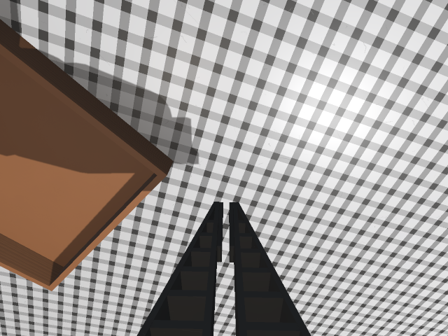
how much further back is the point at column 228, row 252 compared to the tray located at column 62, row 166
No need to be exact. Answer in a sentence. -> The additional distance from the camera to the point at column 228, row 252, beyond the tray located at column 62, row 166, is 0.04 m.
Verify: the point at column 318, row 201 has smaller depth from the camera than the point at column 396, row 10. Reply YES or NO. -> NO.
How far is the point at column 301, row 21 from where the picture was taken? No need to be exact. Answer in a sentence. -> In camera coordinates, the point at column 301, row 21 has a depth of 0.14 m.
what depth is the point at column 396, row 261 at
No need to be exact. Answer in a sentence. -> The camera sees the point at column 396, row 261 at a depth of 0.22 m.
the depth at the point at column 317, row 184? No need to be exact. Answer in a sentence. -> The camera is separated from the point at column 317, row 184 by 0.18 m.
